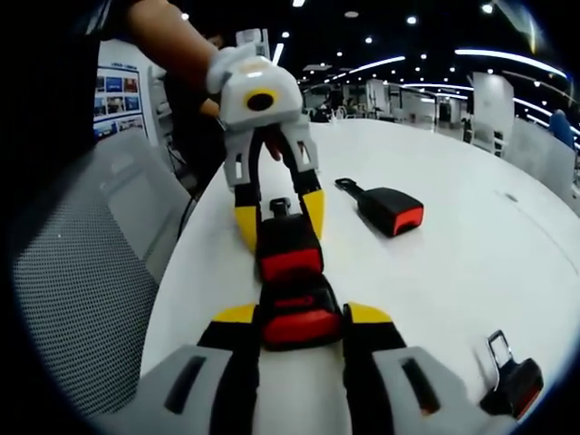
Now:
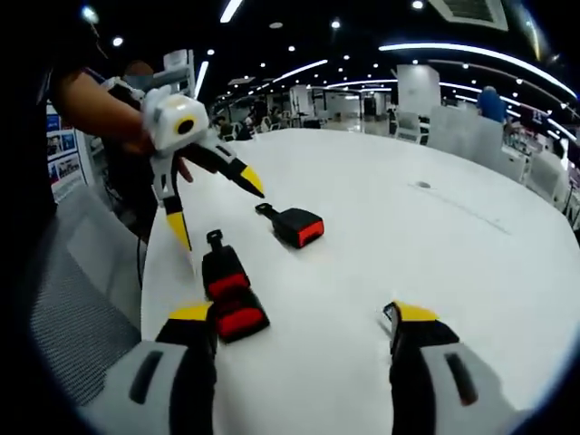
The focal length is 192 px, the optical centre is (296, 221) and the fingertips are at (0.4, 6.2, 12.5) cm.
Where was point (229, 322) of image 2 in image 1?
[287, 327]
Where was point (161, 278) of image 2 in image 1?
[201, 241]
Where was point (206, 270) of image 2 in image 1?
[262, 239]
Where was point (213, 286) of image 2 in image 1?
[269, 262]
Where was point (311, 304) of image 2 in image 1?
[402, 316]
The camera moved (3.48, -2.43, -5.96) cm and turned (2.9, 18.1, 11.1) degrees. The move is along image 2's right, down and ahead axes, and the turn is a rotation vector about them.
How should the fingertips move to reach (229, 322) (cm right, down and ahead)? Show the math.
Same point in image 1: (287, 327)
Lens distortion: too large to triangulate
Depth by eye: about 14.6 cm
Right of the camera: about -5.9 cm
Down from the camera: about 8.9 cm
Offset = (right, down, depth) - fingertips = (-5.9, 8.9, 14.6) - (0.4, 6.2, 12.5) = (-6.3, 2.7, 2.1) cm
Between the fingers? no
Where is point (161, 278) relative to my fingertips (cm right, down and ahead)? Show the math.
Same point in image 1: (201, 241)
Lens distortion: too large to triangulate
Depth by eye: about 22.9 cm
Right of the camera: about -20.4 cm
Down from the camera: about 8.6 cm
Offset = (right, down, depth) - fingertips = (-20.4, 8.6, 22.9) - (0.4, 6.2, 12.5) = (-20.8, 2.4, 10.4) cm
Between the fingers? no
